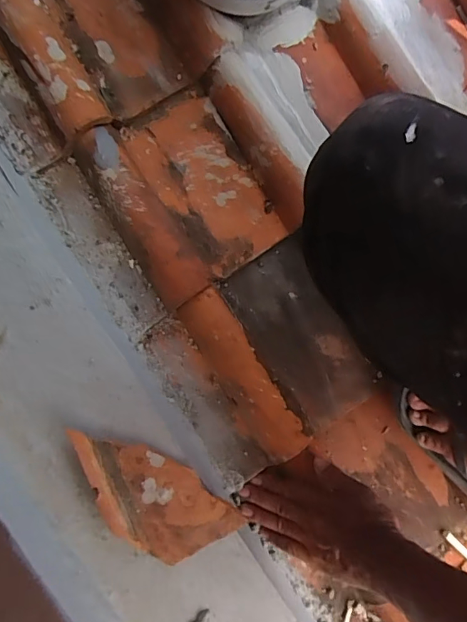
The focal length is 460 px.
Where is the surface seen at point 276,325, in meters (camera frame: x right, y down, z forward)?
(0.056, 0.019, 0.603)

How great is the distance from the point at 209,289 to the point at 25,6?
1.232 ft

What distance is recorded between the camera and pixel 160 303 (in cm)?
56.5

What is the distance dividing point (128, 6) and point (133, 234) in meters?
0.28

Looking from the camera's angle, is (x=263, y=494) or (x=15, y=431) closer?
(x=15, y=431)

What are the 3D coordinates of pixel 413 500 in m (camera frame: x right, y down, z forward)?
(0.244, 0.257, 0.621)

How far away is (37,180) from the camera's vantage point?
54.6 centimetres

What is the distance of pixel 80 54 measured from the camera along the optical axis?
0.55m

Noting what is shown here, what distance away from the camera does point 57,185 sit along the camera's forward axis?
55.2 centimetres

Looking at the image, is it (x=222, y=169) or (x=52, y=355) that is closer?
(x=52, y=355)

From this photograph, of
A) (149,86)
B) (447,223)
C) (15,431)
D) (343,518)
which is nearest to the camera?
(447,223)

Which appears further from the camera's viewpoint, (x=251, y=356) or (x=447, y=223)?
(x=251, y=356)

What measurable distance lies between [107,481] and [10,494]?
0.09 metres

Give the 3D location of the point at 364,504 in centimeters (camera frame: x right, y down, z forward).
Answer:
(14.8, 21.8, 51.7)

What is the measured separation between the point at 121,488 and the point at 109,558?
0.235ft

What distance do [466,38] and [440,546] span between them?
0.70 metres

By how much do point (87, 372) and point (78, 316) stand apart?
59mm

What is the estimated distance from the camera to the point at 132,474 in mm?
466

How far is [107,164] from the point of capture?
0.53 meters

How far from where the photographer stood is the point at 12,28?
0.51m

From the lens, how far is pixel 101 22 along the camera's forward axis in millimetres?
551

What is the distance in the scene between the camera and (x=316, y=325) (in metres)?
0.60

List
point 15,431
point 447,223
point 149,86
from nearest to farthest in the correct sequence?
point 447,223
point 15,431
point 149,86
